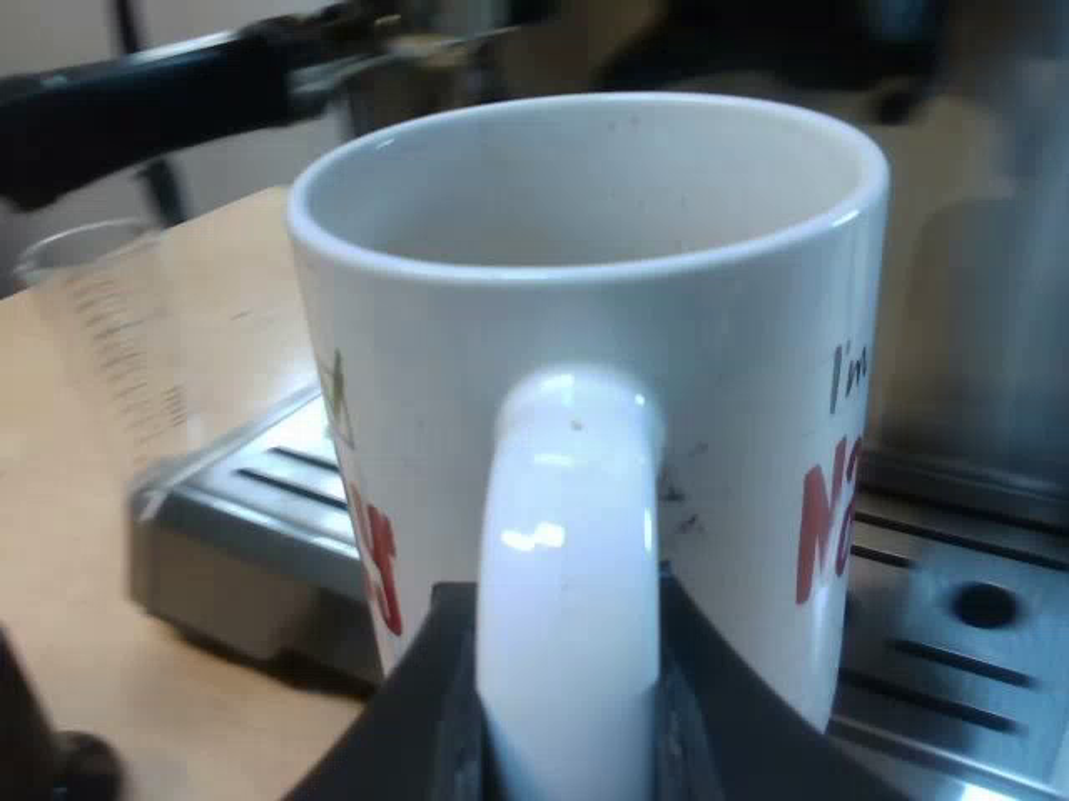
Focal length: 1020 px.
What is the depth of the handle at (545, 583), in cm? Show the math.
Real size ≈ 1.7 cm
Opposite edges: (480, 582), (658, 585)
Size in pixels = √((658 − 480)² + (585 − 582)²) = 178 px
Distance = focal length × real size / size in pixels = 1020 × 1.7 / 178 = 9.7 cm
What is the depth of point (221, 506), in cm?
33.6
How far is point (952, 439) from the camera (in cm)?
31.5
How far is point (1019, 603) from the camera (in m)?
0.262
